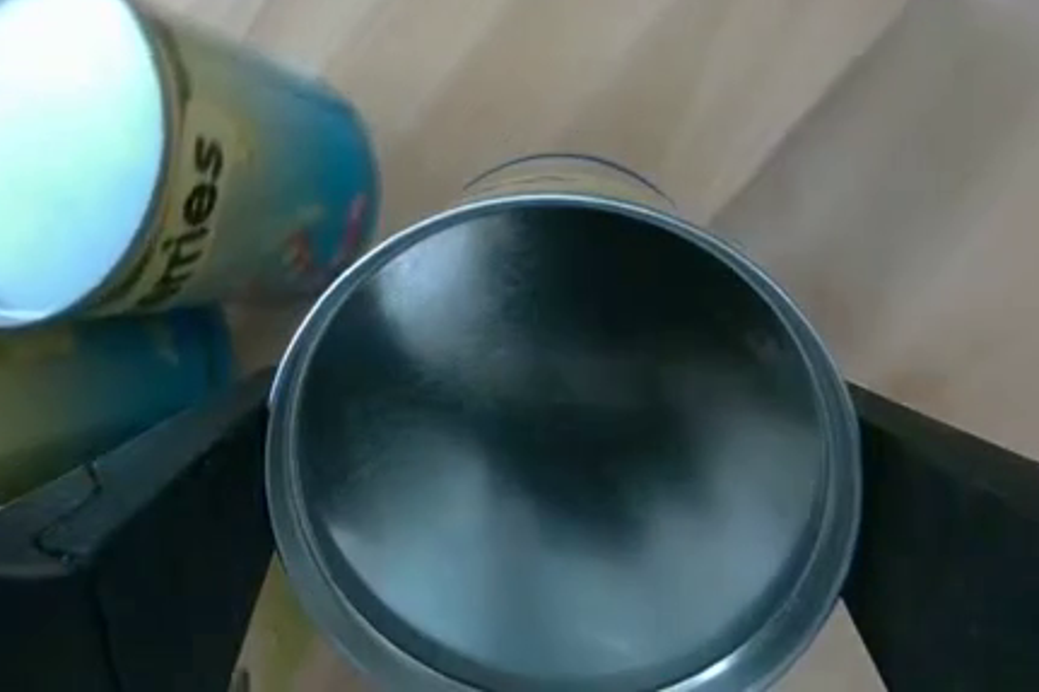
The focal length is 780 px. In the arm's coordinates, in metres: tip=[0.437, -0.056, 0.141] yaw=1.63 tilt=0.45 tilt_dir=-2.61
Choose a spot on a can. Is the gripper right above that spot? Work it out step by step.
Can: at (560, 437)
Spot straight below the gripper: (542, 401)
Error right in the picture ~ 0.005 m
Error up in the picture ~ -0.002 m
Picture right, in the arm's axes = (cos(yaw), sin(yaw)) = (cos(1.63), sin(1.63)) = (-0.059, 0.998)
Picture up, in the arm's axes = (-sin(yaw), cos(yaw)) = (-0.998, -0.059)
Move = error right * picture right + error up * picture up = 0.005 * (-0.059, 0.998) + (-0.002) * (-0.998, -0.059) = (0.002, 0.005) m
Target = tip + move = (0.437, -0.056) + (0.002, 0.005) = (0.439, -0.051) m
Distance to move = sqrt(0.002**2 + 0.005**2) = 0.005 m
Lined up (within 0.02 m)? 0.005 < 0.02, so yes
